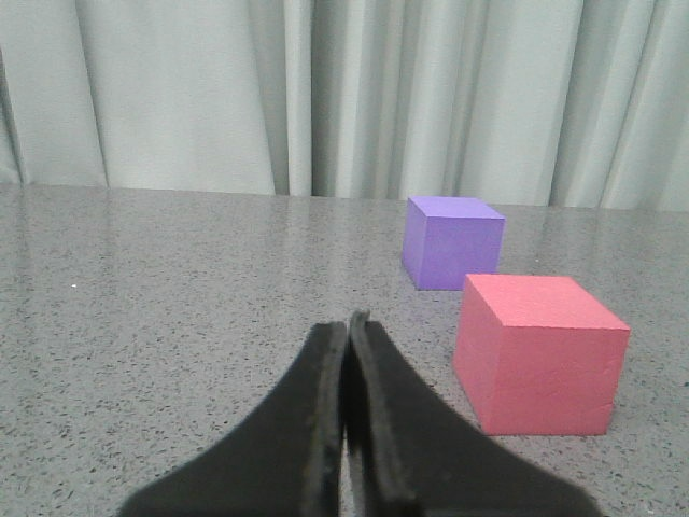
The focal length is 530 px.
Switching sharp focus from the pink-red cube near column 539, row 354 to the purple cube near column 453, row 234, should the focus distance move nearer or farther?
farther

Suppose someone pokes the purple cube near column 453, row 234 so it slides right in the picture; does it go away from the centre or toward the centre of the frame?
away from the centre

